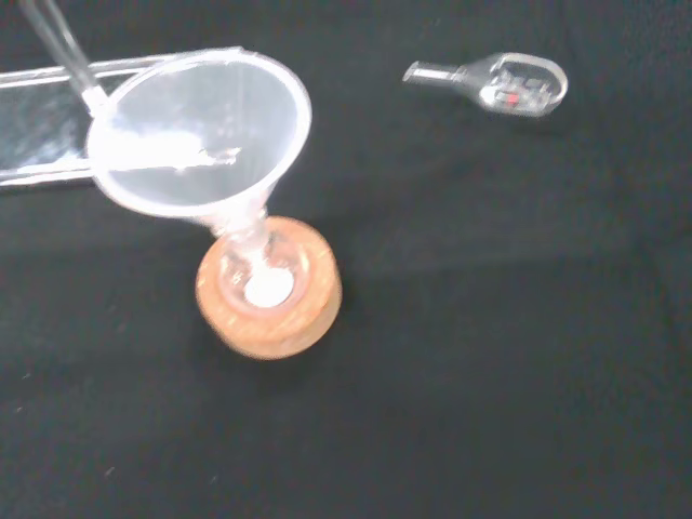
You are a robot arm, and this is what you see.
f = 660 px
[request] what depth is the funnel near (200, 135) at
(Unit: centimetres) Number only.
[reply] 29.0
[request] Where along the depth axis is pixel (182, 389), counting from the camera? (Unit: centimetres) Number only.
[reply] 37.5
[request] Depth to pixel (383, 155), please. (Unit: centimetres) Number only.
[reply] 43.6
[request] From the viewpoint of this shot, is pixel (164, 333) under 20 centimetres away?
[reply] no
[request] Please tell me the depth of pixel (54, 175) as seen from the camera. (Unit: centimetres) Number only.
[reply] 45.3
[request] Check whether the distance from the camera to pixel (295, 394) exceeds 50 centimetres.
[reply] no
